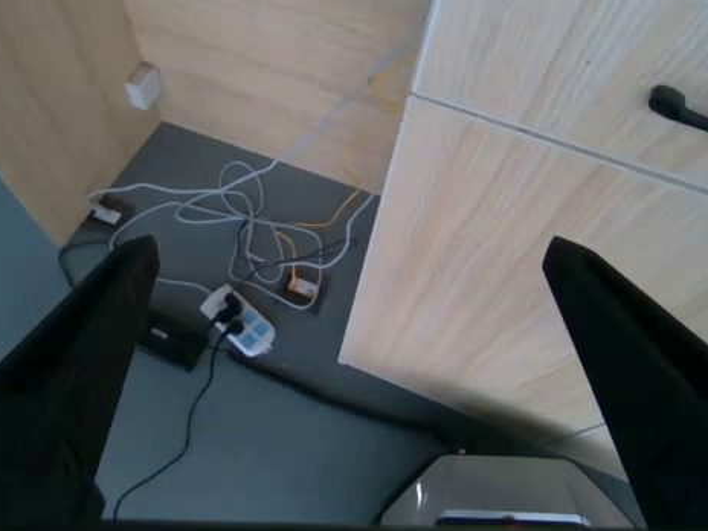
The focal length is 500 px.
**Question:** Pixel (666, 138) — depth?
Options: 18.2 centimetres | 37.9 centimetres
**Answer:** 37.9 centimetres

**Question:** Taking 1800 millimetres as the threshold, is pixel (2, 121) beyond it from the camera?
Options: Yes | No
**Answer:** No

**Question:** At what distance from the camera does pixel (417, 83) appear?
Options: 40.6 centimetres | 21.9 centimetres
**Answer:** 40.6 centimetres

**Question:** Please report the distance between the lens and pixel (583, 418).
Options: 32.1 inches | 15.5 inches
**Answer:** 32.1 inches

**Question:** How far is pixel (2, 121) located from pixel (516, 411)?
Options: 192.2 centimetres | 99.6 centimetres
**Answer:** 99.6 centimetres

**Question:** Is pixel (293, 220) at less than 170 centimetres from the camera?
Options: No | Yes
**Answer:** Yes

